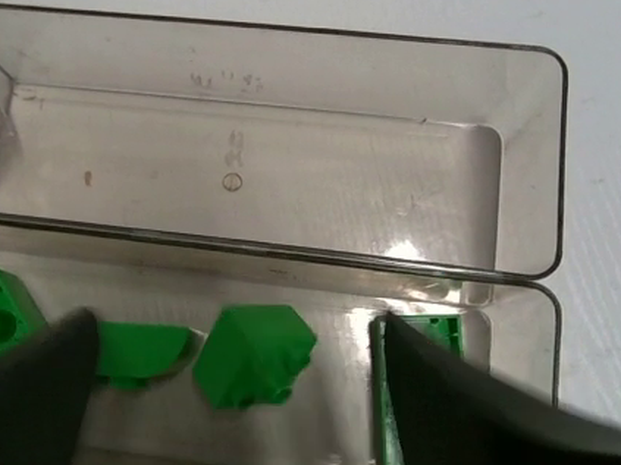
The estimated depth of pixel (300, 112) from the camera is 25.5 cm.
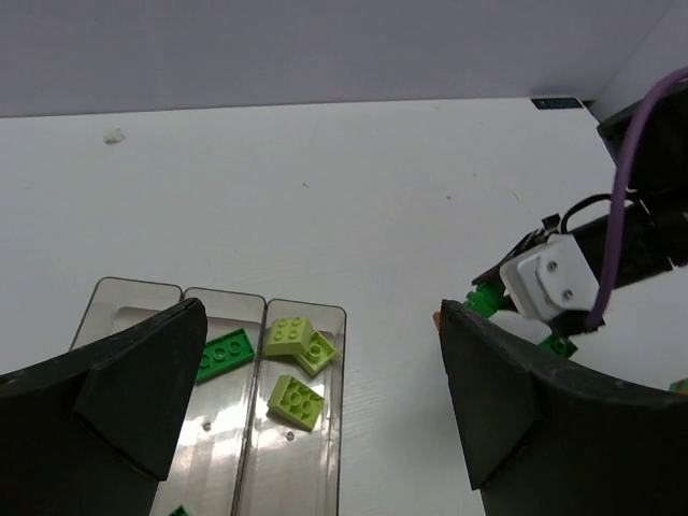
The estimated depth of pixel (247, 361) from the camera is 43.1 cm.
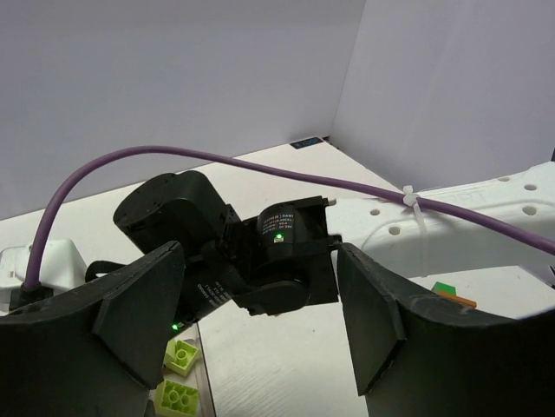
The estimated depth of pixel (299, 379) from the camera is 45.6 cm.
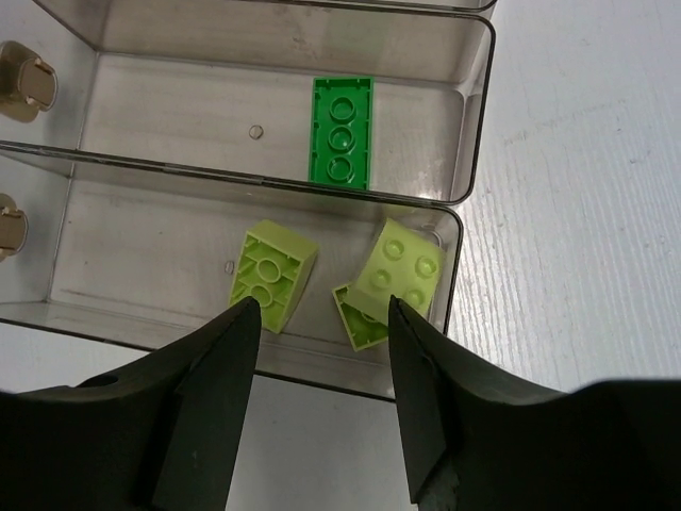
The estimated depth of pixel (208, 45) from the camera is 22.7 cm.
